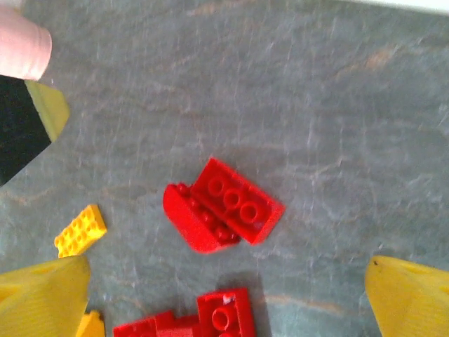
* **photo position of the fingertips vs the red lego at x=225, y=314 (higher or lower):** higher
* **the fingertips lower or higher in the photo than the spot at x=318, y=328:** higher
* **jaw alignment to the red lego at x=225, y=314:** 0.002 metres left / 0.100 metres down
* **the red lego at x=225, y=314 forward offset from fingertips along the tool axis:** 0.055 metres
